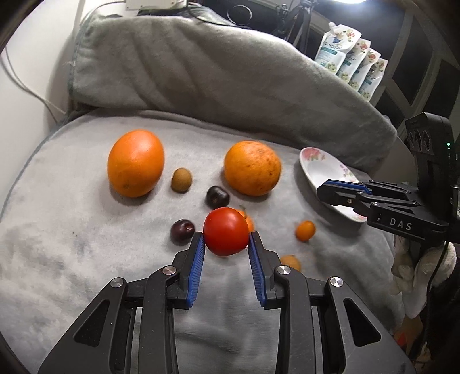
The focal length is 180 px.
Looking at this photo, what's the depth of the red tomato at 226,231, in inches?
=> 4 inches
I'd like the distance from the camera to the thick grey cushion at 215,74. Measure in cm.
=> 24 centimetres
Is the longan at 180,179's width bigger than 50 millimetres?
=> no
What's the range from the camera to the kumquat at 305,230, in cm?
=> 19 centimetres
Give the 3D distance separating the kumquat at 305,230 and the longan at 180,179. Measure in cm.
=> 15 centimetres
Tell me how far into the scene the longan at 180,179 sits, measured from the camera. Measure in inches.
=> 7 inches
